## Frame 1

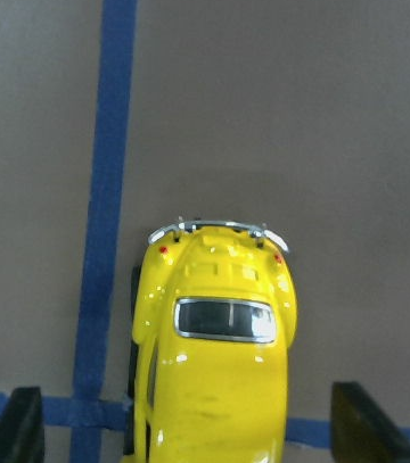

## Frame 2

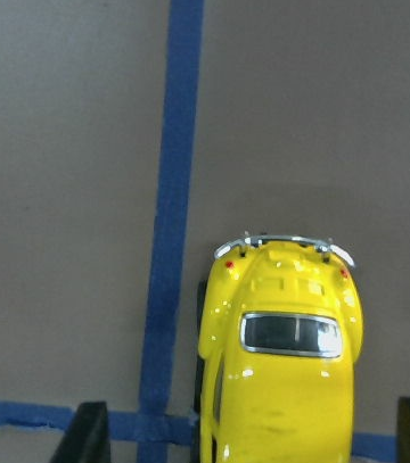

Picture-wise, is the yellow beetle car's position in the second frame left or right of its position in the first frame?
Right.

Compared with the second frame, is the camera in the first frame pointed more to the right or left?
Right.

